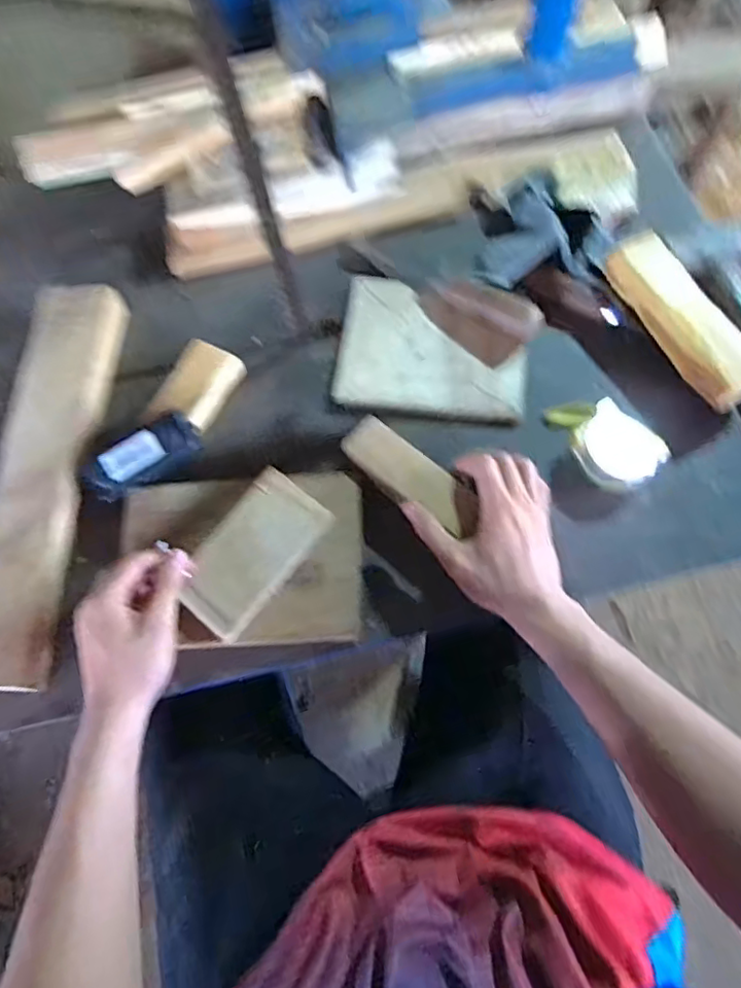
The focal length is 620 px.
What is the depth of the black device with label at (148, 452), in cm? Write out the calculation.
Endpoints: (86, 488), (195, 427)
Real span ≈ 11.4 cm
Apparent span = √((195 − 86)² + (488 − 427)²) = 125 px
Depth = focal length × real span / apparent span = 620 × 11.4 / 125 = 56.5 cm
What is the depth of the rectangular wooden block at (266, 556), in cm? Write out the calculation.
Endpoints: (304, 490), (194, 619)
Real span ≈ 14.2 cm
Apparent span = √((304 − 194)² + (619 − 490)²) = 170 px
Depth = focal length × real span / apparent span = 620 × 14.2 / 170 = 51.8 cm
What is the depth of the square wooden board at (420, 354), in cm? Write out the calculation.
Endpoints: (340, 339), (526, 370)
Real span ≈ 18.8 cm
Apparent span = √((526 − 340)² + (370 − 339)²) = 189 px
Depth = focal length × real span / apparent span = 620 × 18.8 / 189 = 61.7 cm
